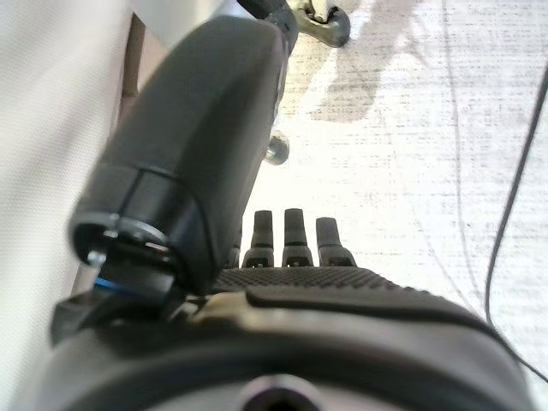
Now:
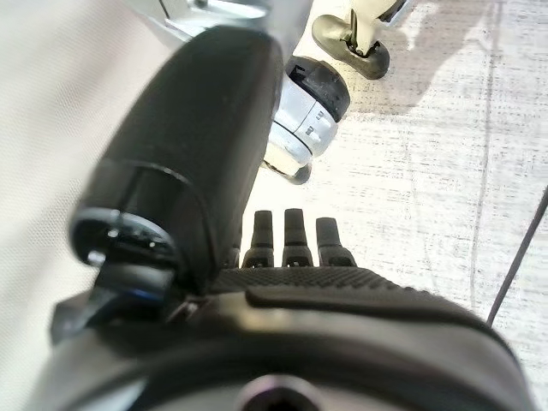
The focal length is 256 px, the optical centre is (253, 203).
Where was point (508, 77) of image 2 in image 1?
[463, 33]
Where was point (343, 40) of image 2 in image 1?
[301, 9]
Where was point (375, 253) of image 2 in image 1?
[367, 223]
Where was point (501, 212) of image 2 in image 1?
[479, 163]
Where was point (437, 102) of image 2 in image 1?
[403, 64]
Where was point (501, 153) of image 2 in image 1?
[469, 106]
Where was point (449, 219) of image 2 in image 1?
[431, 177]
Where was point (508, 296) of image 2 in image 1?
[500, 245]
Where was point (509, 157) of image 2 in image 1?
[477, 108]
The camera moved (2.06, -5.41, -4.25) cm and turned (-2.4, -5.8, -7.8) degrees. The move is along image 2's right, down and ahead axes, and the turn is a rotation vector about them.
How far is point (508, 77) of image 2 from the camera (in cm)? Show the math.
In image 1: (463, 33)
Lens distortion: small
With the camera's turn undone = (463, 33) rotated by (2.4, 5.8, 7.8) degrees = (544, 35)
Parallax in y = 35 - 77 = -42 px
Pixels from centre = 35 - 203 = -168 px
Depth = (focal length × move down - pixels from centre × move ahead) / parallax = (256 × (-5.41) - (-168) × (-4.25)) / (-42) = (-1384.96 - 714) / (-42) = -2098.96 / (-42) = 50.0 cm
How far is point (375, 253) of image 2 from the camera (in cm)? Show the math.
In image 1: (367, 223)
Lens distortion: small
With the camera's turn undone = (367, 223) rotated by (2.4, 5.8, 7.8) degrees = (396, 231)
Parallax in y = 231 - 253 = -22 px
Pixels from centre = 231 - 203 = 28 px
Depth = (focal length × move down - pixels from centre × move ahead) / parallax = (256 × (-5.41) - 28 × (-4.25)) / (-22) = (-1384.96 - (-119)) / (-22) = -1265.96 / (-22) = 57.5 cm
